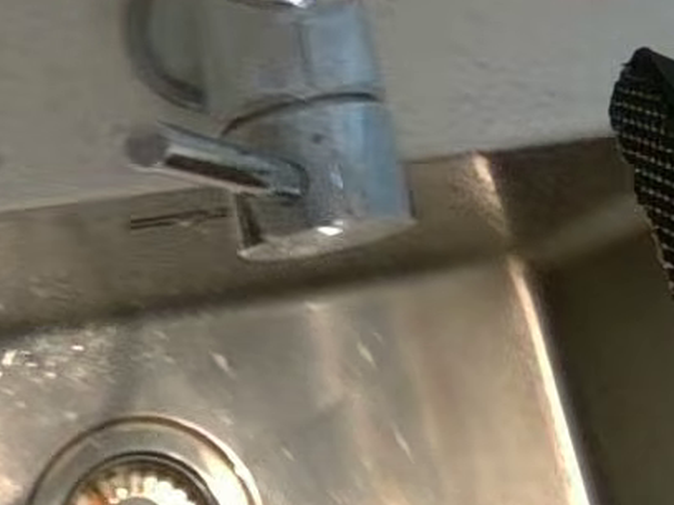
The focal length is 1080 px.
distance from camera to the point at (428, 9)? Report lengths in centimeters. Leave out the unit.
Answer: 36.6
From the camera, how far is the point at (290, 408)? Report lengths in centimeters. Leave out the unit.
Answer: 55.7
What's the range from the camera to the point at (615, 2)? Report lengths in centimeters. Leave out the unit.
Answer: 40.7
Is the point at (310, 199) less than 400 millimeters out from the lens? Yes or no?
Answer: Yes
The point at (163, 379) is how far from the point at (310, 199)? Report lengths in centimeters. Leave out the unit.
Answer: 29.1
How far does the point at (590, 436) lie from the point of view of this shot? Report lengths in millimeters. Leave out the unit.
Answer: 591
